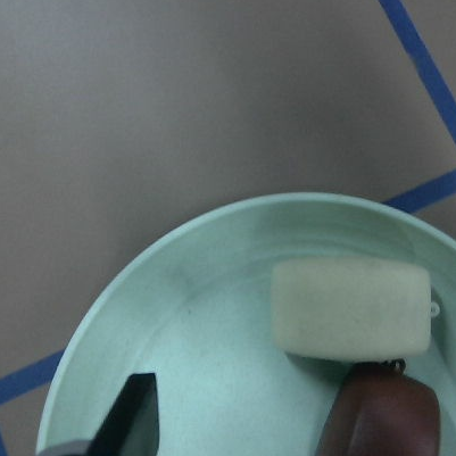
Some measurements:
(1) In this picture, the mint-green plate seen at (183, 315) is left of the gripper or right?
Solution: The answer is left.
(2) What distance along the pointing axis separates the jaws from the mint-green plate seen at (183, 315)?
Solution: The mint-green plate seen at (183, 315): 6.0 centimetres.
